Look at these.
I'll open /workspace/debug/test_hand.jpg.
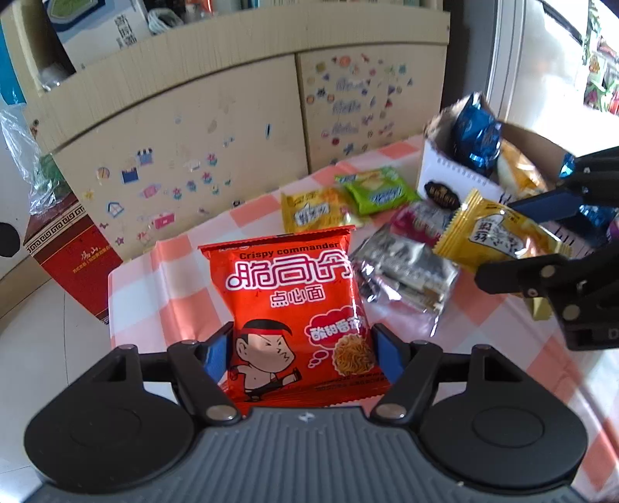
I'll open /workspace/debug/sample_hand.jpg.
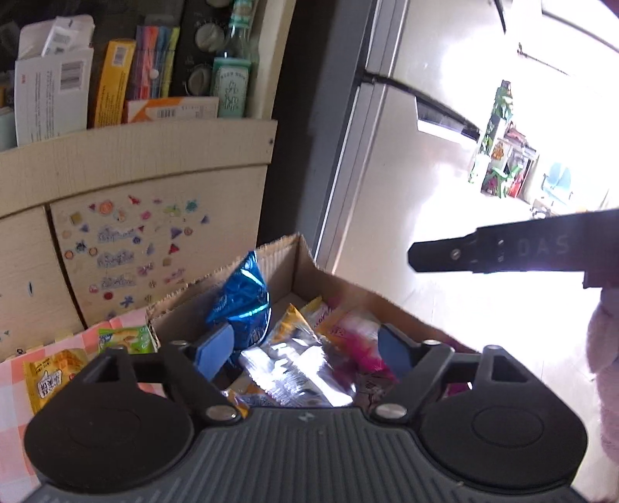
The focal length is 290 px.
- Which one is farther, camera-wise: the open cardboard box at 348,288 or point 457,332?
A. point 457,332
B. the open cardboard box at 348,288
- A
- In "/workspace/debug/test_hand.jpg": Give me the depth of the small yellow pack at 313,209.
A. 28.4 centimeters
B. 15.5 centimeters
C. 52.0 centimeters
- A
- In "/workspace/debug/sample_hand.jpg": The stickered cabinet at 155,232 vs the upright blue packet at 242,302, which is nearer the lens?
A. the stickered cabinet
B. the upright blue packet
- B
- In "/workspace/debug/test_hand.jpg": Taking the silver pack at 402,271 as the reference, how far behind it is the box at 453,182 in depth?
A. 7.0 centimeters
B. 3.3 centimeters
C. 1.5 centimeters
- B
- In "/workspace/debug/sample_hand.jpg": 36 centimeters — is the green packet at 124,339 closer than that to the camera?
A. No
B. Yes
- B
